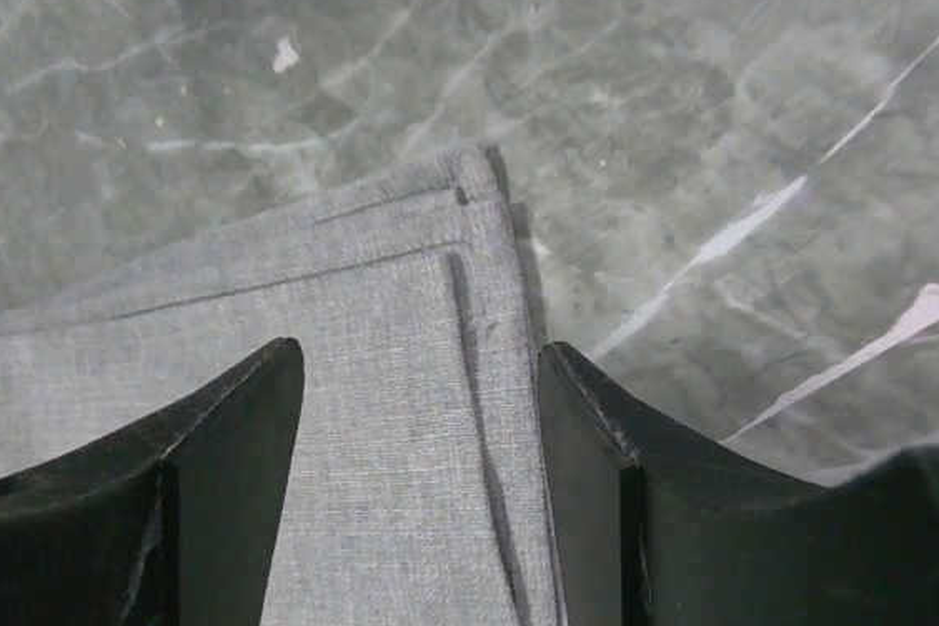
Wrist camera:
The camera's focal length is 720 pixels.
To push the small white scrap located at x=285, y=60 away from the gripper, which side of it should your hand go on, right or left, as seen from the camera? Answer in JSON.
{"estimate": "right"}
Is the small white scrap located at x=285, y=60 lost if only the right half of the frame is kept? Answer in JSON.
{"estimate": "yes"}
